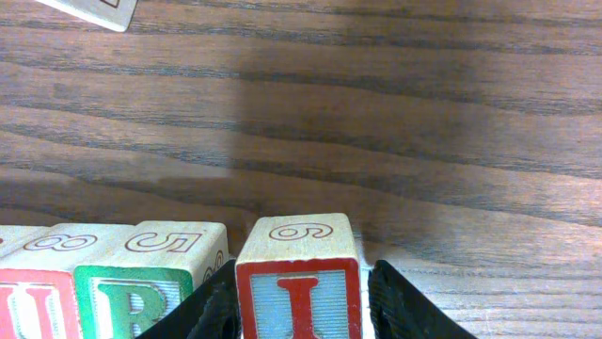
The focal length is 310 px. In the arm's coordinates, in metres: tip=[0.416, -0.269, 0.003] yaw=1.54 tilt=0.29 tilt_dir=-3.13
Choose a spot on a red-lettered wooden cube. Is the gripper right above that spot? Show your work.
Red-lettered wooden cube: at (297, 265)
Going straight down, the gripper lands at: (300, 278)
Offset right in the picture: about 0.000 m
Offset up in the picture: about 0.016 m
Picture right, in the arm's axes = (cos(yaw), sin(yaw)) = (cos(1.54), sin(1.54)) = (0.031, 1.000)
Picture up, in the arm's axes = (-sin(yaw), cos(yaw)) = (-1.000, 0.031)
Move = offset right * picture right + offset up * picture up = 0.000 * (0.031, 1.000) + 0.016 * (-1.000, 0.031) = (-0.016, 0.000) m
New position = tip + move = (0.416, -0.269) + (-0.016, 0.000) = (0.400, -0.269) m
Length of the move = sqrt((-0.016)^2 + 0.000^2) = 0.016 m
Lined up (within 0.02 m)? 0.016 < 0.02, so yes
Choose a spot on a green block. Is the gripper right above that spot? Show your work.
Green block: at (130, 296)
Going straight down, the gripper lands at: (300, 278)
Offset right in the picture: about -0.041 m
Offset up in the picture: about 0.006 m, after correcting for the viewing angle (in raw pixels, the point is below the landing spot)
Picture right, in the arm's axes = (cos(yaw), sin(yaw)) = (cos(1.54), sin(1.54)) = (0.031, 1.000)
Picture up, in the arm's axes = (-sin(yaw), cos(yaw)) = (-1.000, 0.031)
Move = offset right * picture right + offset up * picture up = -0.041 * (0.031, 1.000) + 0.006 * (-1.000, 0.031) = (-0.007, -0.041) m
New position = tip + move = (0.416, -0.269) + (-0.007, -0.041) = (0.409, -0.310) m
Length of the move = sqrt((-0.007)^2 + (-0.041)^2) = 0.042 m
Lined up (within 0.02 m)? 0.042 >= 0.02, so no
